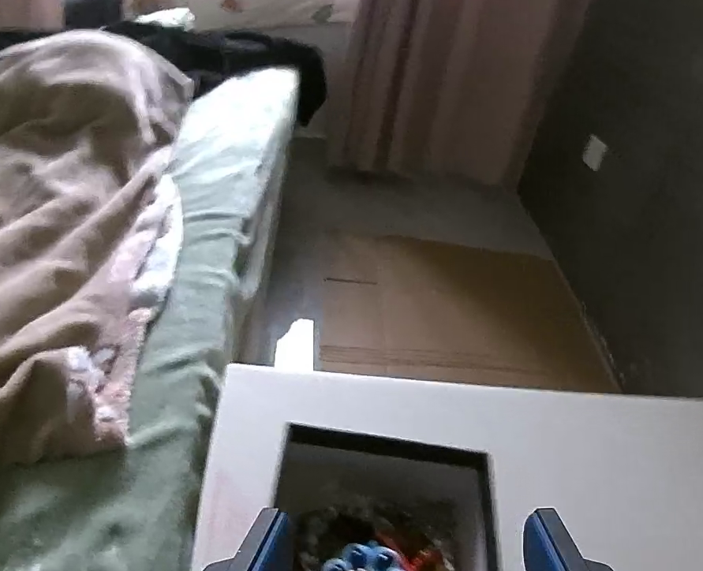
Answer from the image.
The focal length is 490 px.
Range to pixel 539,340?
109.6 cm
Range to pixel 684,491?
27.8 cm
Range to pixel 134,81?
51.3 cm
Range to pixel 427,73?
142.6 cm
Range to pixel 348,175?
165.3 cm
